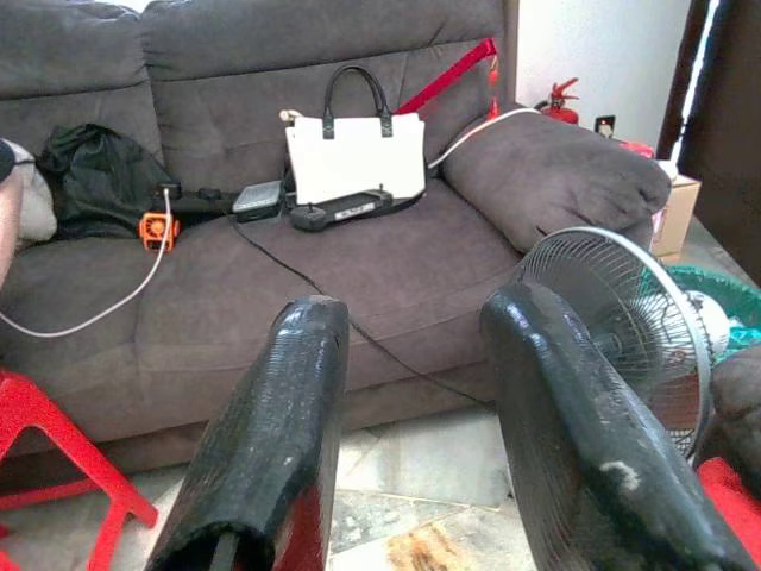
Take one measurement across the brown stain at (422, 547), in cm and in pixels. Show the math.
Real size ≈ 11.9 cm
Opposite edges: (388, 547), (456, 547)
Size in pixels = 456 - 388 = 68 px
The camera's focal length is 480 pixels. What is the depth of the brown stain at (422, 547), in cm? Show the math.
Depth = focal length * real size / size in pixels = 480 * 11.9 / 68 = 84.0 cm
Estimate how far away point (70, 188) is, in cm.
100.6
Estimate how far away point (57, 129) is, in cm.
103.6
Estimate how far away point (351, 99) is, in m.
1.11
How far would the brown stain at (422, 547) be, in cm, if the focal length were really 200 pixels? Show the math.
Depth = focal length * real size / size in pixels = 200 * 11.9 / 68 = 35.0 cm
